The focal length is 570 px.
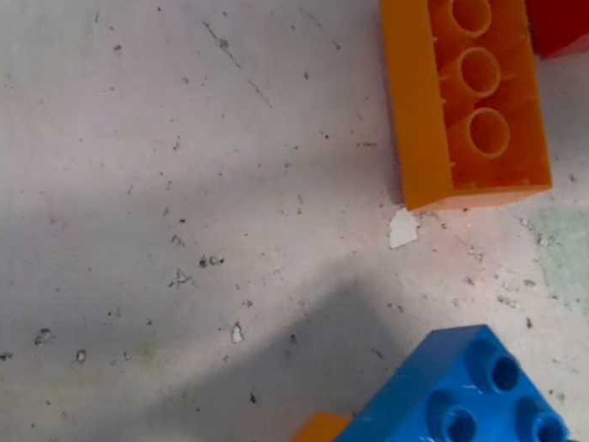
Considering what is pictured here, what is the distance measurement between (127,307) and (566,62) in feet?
0.528

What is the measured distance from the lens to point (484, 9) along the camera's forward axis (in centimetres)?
17.8

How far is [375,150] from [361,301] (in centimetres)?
4.2

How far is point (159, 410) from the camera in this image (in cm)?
14.4

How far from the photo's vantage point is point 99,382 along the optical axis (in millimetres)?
140

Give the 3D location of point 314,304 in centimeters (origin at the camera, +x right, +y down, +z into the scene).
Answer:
(0.4, 2.3, 16.7)

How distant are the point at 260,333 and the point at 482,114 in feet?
0.266

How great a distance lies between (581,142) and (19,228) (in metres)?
0.177

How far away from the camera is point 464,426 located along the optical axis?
0.427 feet

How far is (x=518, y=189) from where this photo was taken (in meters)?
0.170

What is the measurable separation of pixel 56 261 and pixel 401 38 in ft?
0.371

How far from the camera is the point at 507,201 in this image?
0.605 feet

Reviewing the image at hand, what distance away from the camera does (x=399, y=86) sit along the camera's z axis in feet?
0.591

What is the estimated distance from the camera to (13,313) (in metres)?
0.134

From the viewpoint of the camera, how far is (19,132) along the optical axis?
143mm

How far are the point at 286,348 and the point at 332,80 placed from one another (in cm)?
7.6

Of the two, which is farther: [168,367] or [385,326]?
[385,326]

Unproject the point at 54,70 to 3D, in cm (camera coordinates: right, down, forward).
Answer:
(-6.6, -3.9, 14.9)

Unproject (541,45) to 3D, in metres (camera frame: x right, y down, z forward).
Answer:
(0.071, -0.049, 0.204)
